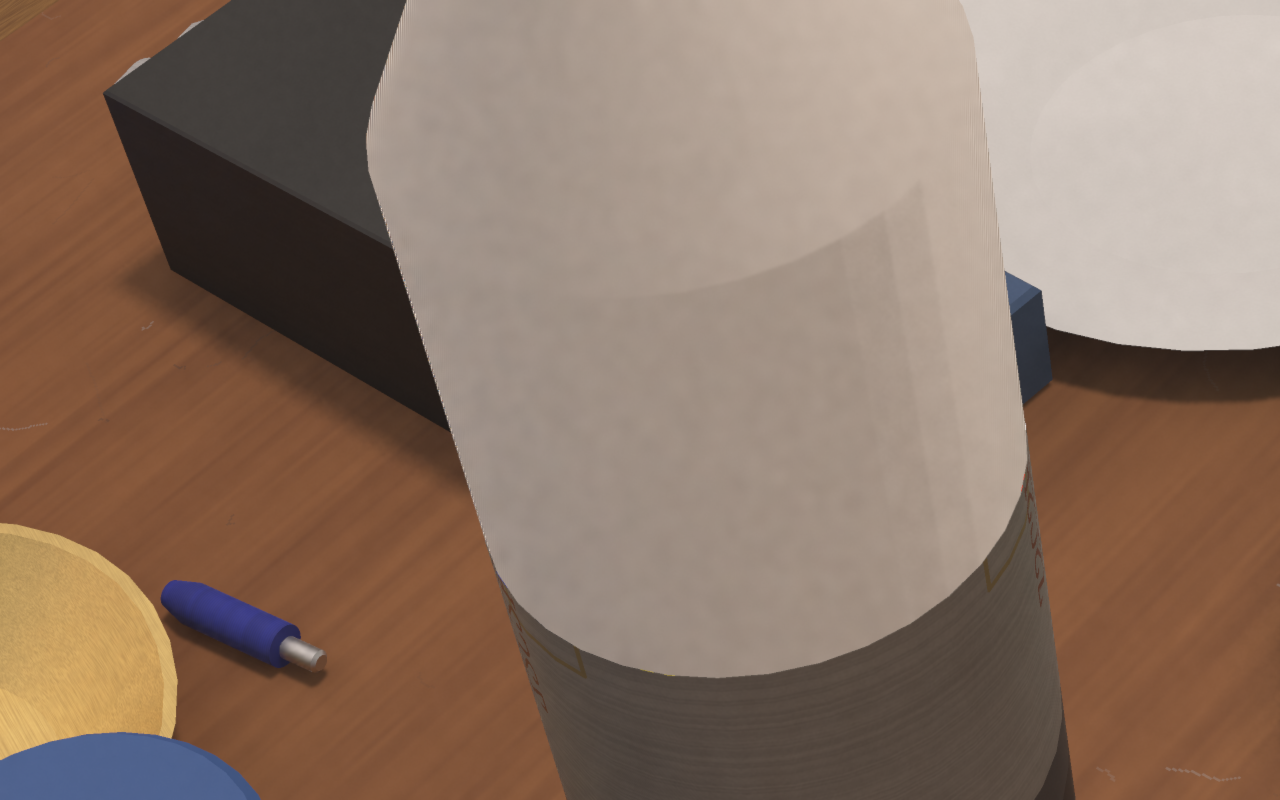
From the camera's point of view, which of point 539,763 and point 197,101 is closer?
point 539,763

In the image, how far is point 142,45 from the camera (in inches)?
34.44

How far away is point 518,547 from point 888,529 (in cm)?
5.7

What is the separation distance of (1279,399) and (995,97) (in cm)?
12.5

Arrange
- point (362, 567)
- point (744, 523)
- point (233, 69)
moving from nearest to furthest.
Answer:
1. point (744, 523)
2. point (362, 567)
3. point (233, 69)

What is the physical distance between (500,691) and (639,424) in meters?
0.261

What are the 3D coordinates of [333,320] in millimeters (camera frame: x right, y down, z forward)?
(-75, -19, 741)

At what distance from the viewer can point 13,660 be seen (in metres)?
0.694

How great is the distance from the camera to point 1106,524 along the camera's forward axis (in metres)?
0.673

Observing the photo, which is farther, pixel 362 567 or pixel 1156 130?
pixel 1156 130

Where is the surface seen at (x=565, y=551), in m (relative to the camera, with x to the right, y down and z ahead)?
(-0.011, 0.022, 0.447)

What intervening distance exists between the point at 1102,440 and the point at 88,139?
31.3cm

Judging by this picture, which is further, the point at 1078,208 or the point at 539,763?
the point at 1078,208

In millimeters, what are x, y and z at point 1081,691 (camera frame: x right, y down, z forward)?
(93, 61, 641)

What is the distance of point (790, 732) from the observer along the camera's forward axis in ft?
1.519

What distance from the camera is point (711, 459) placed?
42.2 cm

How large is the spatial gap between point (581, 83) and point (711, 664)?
10.1 cm

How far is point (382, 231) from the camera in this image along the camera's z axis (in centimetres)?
69.6

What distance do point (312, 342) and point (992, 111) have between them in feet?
0.595

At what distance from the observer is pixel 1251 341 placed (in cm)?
68.4

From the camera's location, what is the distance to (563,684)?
1.565 ft

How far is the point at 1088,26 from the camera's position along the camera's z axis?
0.789m

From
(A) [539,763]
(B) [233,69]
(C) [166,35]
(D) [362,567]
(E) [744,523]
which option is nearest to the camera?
(E) [744,523]
